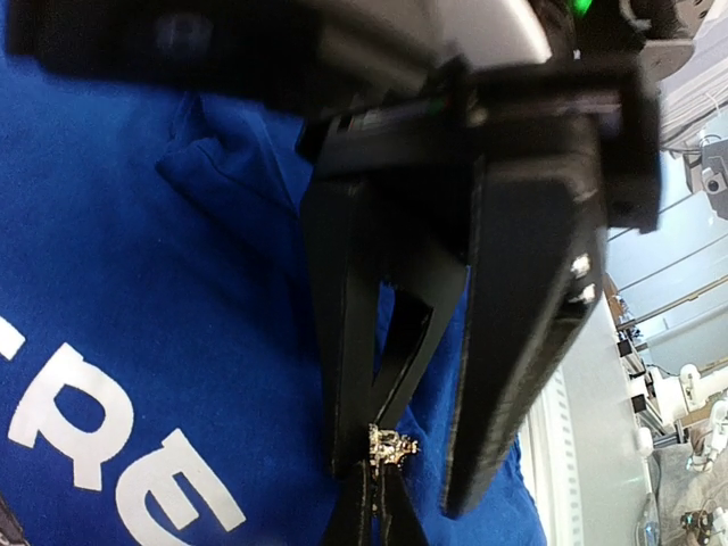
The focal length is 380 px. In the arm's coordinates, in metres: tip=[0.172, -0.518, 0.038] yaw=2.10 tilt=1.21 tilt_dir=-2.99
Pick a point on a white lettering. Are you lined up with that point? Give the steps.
White lettering: pixel (99, 449)
Spot straight below the gripper: (374, 480)
Gap right in the picture: about -0.066 m
Gap up in the picture: about -0.003 m
Picture right, in the arm's axes = (cos(yaw), sin(yaw)) = (cos(2.10), sin(2.10)) = (-0.505, 0.863)
Picture up, in the arm's axes = (-sin(yaw), cos(yaw)) = (-0.863, -0.505)
Move = gap right * picture right + gap up * picture up = -0.066 * (-0.505, 0.863) + (-0.003) * (-0.863, -0.505) = (0.036, -0.055) m
Target = tip + move = (0.172, -0.518) + (0.036, -0.055) = (0.208, -0.573) m
Distance to move = sqrt(0.036^2 + (-0.055)^2) = 0.066 m
Lined up (within 0.02 m)? 0.066 >= 0.02, so no
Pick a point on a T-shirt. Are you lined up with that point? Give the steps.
T-shirt: pixel (163, 421)
Spot straight below the gripper: (374, 480)
Gap right in the picture: about -0.051 m
Gap up in the picture: about 0.009 m
Picture right, in the arm's axes = (cos(yaw), sin(yaw)) = (cos(2.10), sin(2.10)) = (-0.505, 0.863)
Picture up, in the arm's axes = (-sin(yaw), cos(yaw)) = (-0.863, -0.505)
Move = gap right * picture right + gap up * picture up = -0.051 * (-0.505, 0.863) + 0.009 * (-0.863, -0.505) = (0.018, -0.049) m
Target = tip + move = (0.172, -0.518) + (0.018, -0.049) = (0.190, -0.567) m
Distance to move = sqrt(0.018^2 + (-0.049)^2) = 0.052 m
Lined up (within 0.02 m)? 0.052 >= 0.02, so no
